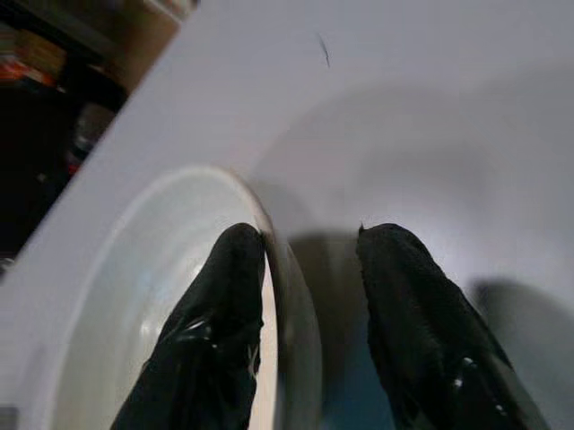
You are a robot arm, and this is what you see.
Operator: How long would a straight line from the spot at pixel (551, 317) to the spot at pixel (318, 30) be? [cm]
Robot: 19.6 centimetres
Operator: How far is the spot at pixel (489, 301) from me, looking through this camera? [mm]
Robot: 108 millimetres
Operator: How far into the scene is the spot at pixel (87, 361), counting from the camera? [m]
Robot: 0.189 metres
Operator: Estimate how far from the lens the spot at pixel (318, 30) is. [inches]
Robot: 8.8 inches
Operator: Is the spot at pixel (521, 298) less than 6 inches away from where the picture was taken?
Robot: yes
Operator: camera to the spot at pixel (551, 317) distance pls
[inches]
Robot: 3.8 inches
